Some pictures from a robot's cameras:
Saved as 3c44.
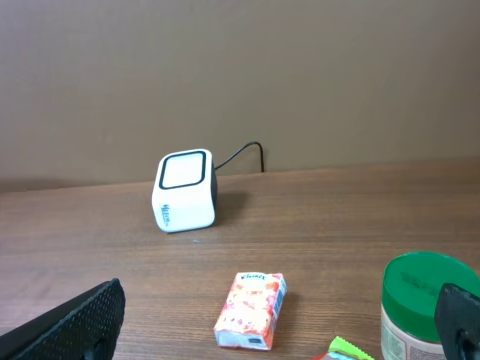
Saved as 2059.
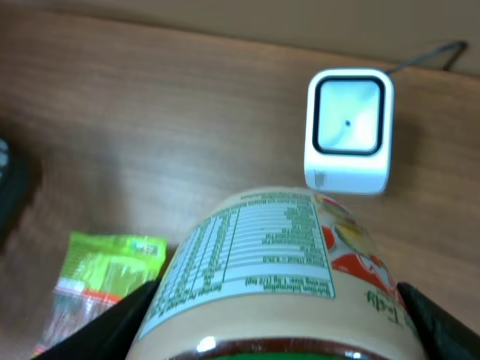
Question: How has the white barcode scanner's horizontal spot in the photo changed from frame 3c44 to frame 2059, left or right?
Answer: Right.

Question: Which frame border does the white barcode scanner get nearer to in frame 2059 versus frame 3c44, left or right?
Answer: Right.

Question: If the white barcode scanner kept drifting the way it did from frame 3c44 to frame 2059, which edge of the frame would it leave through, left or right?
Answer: Right.

